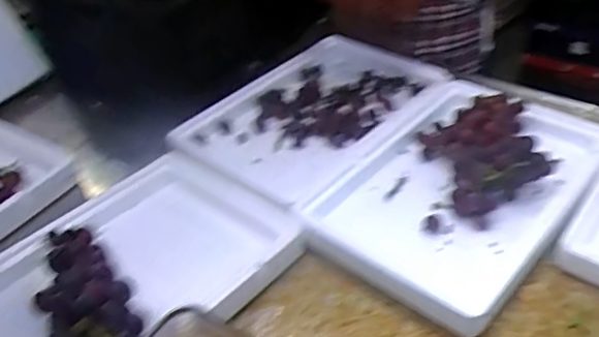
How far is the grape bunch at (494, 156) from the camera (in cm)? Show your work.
Endpoints: (424, 157), (522, 101)
Actual size: about 17.2 cm
Size in pixels = sqrt((522 - 424)^2 + (157 - 101)^2) = 113 px
Focal length: about 580 px
Distance from the camera = focal length * actual size / size in pixels = 580 * 17.2 / 113 = 88.3 cm
